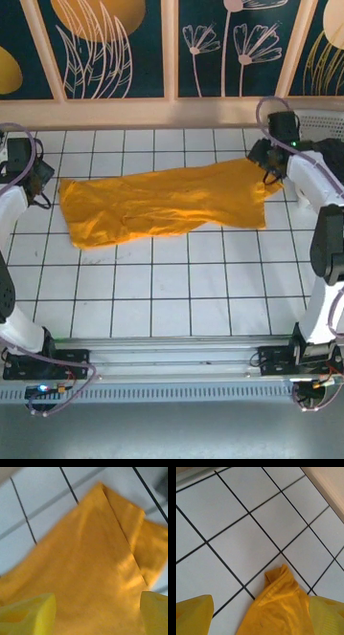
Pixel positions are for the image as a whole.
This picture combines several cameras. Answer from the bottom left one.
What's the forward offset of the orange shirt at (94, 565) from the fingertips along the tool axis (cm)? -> 12.0
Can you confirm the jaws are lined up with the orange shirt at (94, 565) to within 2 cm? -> No
